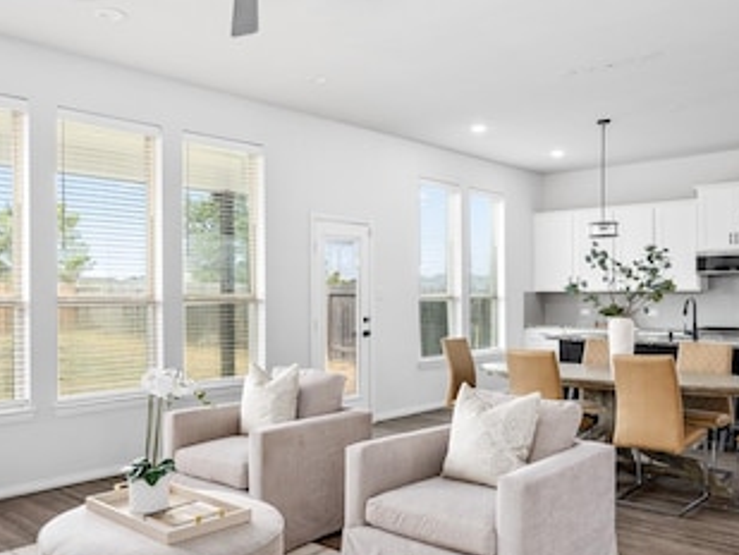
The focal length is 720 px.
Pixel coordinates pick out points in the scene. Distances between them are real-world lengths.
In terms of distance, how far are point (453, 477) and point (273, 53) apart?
3221 mm

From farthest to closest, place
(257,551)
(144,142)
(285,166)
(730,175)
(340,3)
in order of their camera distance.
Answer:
(730,175), (285,166), (144,142), (340,3), (257,551)

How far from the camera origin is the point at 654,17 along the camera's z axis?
4.65 meters

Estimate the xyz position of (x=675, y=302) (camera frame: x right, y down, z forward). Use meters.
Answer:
(3.74, 0.32, 9.28)

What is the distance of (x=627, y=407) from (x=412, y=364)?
3.46m

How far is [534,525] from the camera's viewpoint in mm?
2708

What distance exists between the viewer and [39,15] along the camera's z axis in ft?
14.0

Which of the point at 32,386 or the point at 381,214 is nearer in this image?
the point at 32,386

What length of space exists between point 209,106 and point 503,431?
3.90 metres

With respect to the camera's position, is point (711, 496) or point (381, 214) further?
point (381, 214)

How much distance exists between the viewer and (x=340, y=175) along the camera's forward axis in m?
7.08

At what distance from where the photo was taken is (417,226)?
804 centimetres

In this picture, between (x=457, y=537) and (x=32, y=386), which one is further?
(x=32, y=386)

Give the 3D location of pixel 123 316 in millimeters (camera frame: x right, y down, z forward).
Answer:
(-1857, 298, 5241)

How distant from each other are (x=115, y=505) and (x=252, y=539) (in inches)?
24.3

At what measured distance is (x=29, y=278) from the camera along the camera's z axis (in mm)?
4652

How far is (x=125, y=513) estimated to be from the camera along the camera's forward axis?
2562 mm

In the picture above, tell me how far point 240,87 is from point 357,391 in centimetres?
315

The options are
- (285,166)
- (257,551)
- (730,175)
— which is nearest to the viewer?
(257,551)

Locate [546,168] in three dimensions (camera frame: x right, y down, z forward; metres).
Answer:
(2.37, -1.47, 10.13)

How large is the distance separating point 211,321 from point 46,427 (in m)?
1.59

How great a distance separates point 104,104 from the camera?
16.9 ft

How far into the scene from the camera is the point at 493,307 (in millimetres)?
9408
